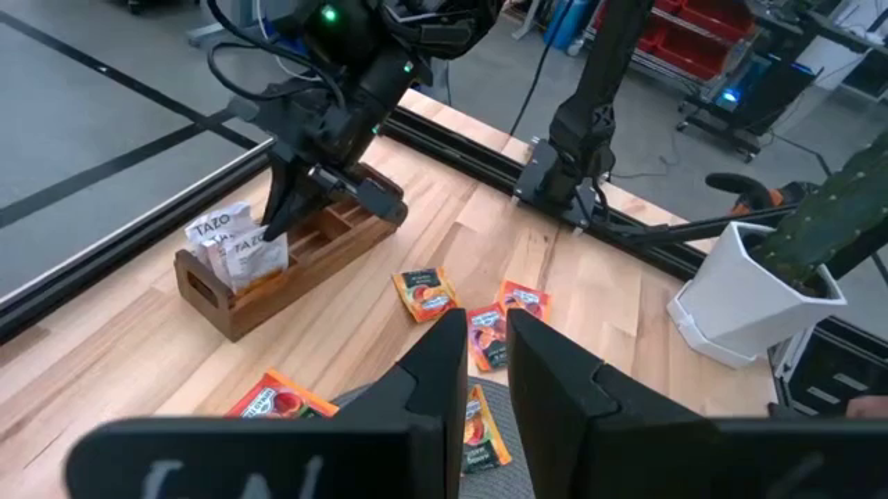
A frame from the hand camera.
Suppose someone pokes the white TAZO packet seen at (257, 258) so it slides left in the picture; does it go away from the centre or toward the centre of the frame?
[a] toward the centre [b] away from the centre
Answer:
[b]
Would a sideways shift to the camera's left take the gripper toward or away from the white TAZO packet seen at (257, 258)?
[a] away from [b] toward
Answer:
[b]
